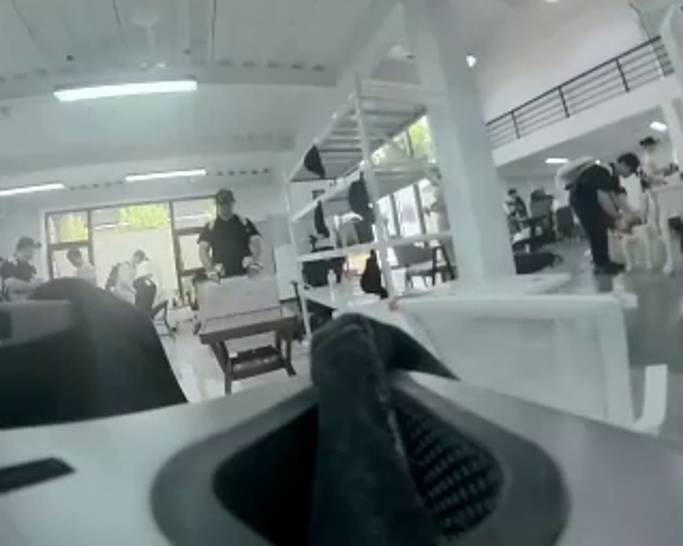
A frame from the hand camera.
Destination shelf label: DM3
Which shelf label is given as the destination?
The destination shelf label is DM3.

For the log: distance between the point at [542, 350] and the point at [532, 221]? Say it as you would aloud.
five hundred two centimetres

Is the point at [187, 103] nearer to the camera than the point at [542, 350], or the other way round?
the point at [542, 350]

camera to the point at [245, 37] distance pls
Say it as you would aloud.
two hundred twenty-five centimetres

Tell me how much more distant the point at [532, 221] is than the point at [272, 110]. Say it as you would aloud.
ninety-three centimetres

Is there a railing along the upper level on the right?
Yes, a dark railing runs along the upper level on the right.

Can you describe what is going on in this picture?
Several people are standing or working around a bright, high-ceilinged room, and one in a dark shirt and cap faces the camera behind a pale box-like object on a dark stand. White shelving with dark items hanging from it stands near a large white column. A dark, blurry object fills the middle of the foreground, in front of an oval opening in a light surface.

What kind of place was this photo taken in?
It was taken inside a large, bright room with white walls, ceiling lights and tall windows.

